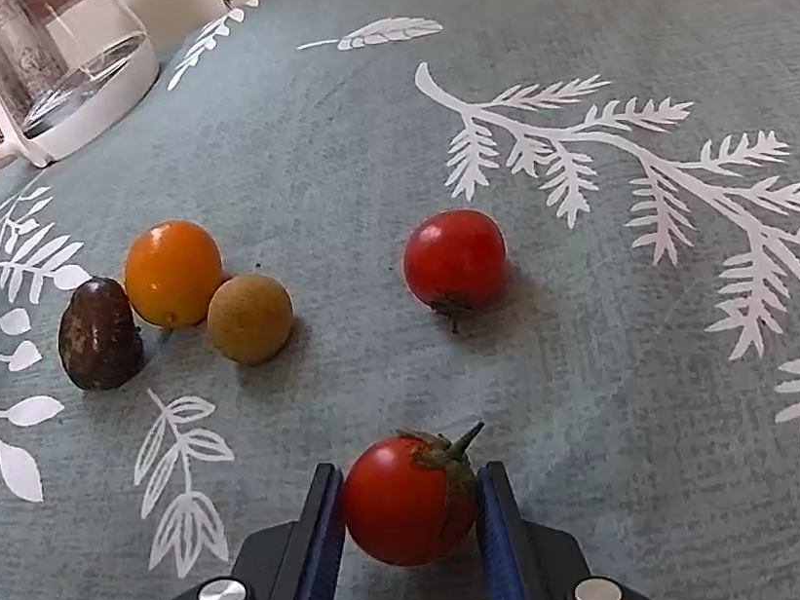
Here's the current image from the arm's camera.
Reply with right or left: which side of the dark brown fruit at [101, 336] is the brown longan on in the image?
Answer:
right
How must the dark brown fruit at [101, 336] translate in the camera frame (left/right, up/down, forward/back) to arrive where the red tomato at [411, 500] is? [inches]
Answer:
right by 4.2, then down by 1.1, then back by 3.3
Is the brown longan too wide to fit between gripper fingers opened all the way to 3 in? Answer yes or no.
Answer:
No
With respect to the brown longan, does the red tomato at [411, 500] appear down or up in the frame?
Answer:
down
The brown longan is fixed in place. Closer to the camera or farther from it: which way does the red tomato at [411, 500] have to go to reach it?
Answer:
farther
